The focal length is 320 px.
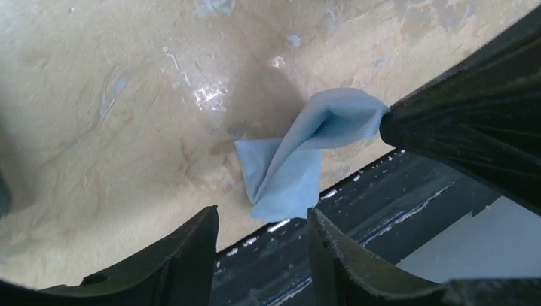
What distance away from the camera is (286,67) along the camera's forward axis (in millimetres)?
191

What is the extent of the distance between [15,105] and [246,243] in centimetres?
14.7

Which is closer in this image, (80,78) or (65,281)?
(80,78)

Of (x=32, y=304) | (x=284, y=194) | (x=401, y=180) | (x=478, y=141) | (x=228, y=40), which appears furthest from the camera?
(x=401, y=180)

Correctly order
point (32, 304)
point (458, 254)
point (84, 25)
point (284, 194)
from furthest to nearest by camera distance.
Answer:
point (458, 254) > point (284, 194) > point (84, 25) > point (32, 304)

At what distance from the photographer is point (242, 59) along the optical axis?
17.9 centimetres

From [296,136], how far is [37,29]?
12.0 centimetres

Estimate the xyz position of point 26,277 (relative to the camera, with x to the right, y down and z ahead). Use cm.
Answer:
(-12.7, 6.5, 16.9)

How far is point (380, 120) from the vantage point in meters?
0.128

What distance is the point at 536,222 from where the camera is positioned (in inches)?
15.59

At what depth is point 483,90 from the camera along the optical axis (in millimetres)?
85

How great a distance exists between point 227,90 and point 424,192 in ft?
0.658

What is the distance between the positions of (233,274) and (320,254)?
141mm

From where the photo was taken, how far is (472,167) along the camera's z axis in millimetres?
111

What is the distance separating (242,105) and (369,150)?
11.0 cm

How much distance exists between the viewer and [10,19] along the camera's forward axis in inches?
5.25

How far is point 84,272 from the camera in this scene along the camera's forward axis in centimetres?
18.1

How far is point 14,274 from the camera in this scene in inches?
6.54

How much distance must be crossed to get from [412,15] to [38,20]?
0.212m

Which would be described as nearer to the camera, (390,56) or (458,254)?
(390,56)

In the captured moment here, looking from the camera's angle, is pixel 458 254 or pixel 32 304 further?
pixel 458 254

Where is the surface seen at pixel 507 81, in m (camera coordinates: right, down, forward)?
(0.058, -0.018, 0.077)

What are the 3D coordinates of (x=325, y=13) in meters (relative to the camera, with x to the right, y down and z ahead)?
(0.033, -0.082, 0.190)
